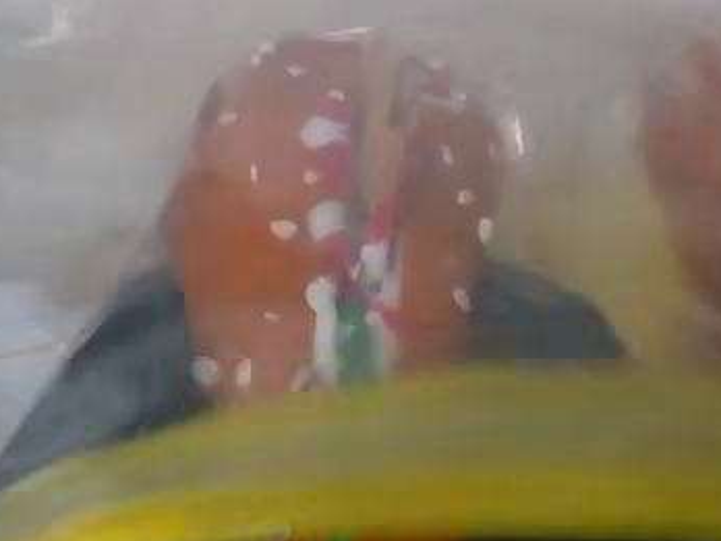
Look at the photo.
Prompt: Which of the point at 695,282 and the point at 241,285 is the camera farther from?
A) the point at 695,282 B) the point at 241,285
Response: A

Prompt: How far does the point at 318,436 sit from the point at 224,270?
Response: 0.5 inches

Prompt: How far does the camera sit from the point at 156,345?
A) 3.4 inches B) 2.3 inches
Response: B

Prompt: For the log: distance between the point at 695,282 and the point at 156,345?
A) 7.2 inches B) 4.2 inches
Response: B

